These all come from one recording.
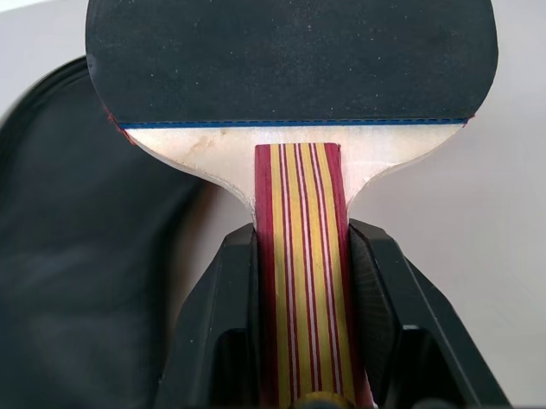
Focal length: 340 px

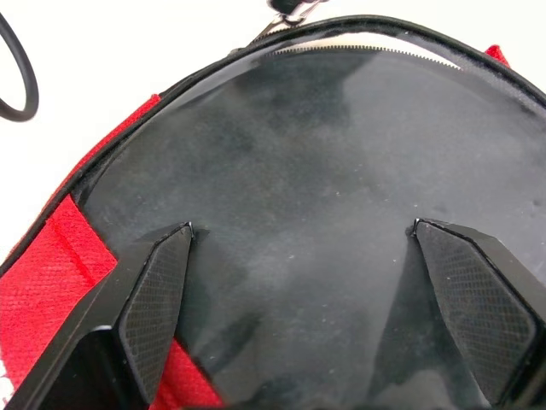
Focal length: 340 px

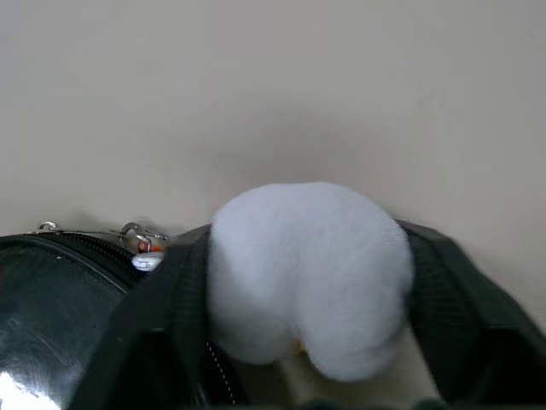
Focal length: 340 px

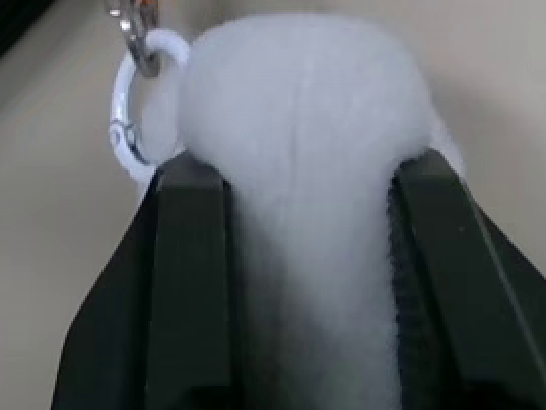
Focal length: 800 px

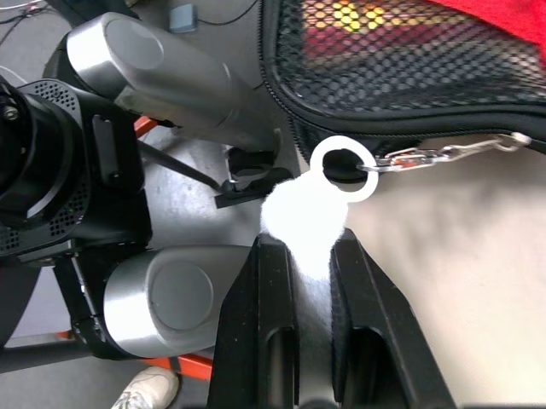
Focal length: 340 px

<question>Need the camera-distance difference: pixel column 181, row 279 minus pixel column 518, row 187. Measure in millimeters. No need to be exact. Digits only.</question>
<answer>129</answer>
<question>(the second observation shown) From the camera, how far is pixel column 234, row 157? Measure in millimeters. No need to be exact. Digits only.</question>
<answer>113</answer>
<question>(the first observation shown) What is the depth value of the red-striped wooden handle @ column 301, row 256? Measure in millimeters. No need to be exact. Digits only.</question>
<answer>83</answer>
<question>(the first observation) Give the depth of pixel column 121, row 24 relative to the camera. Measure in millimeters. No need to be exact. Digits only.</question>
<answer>112</answer>
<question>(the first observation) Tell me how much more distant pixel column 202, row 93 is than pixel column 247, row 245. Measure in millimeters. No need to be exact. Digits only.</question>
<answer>33</answer>
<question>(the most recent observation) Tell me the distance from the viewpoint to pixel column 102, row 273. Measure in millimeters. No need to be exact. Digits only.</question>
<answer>281</answer>
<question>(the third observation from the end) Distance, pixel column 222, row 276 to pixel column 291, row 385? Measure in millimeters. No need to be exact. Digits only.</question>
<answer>44</answer>
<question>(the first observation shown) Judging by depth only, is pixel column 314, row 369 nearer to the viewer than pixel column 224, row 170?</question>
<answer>yes</answer>
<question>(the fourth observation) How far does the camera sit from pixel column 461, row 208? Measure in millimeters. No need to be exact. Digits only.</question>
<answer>74</answer>
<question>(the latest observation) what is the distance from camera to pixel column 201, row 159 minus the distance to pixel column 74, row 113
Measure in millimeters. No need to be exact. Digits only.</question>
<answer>778</answer>
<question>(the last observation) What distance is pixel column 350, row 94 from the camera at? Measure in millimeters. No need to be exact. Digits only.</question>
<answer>127</answer>
